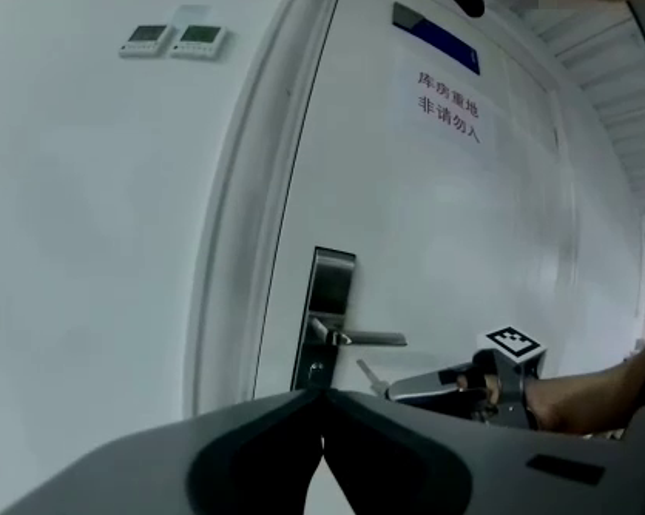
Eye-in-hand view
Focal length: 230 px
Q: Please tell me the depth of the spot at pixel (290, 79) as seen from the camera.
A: ~35.6 cm
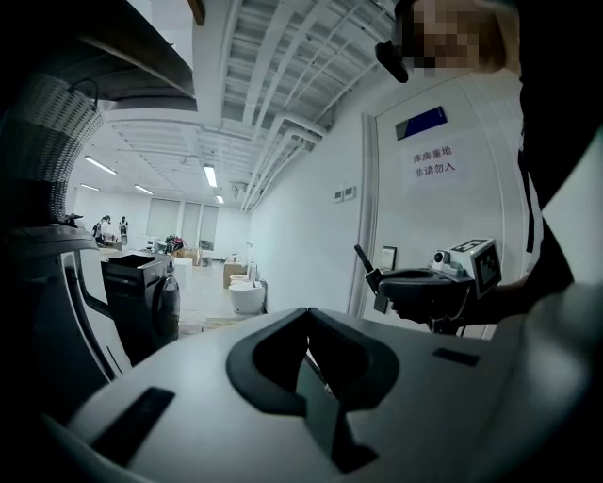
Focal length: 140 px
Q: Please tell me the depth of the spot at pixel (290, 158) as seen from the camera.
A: ~178.7 cm
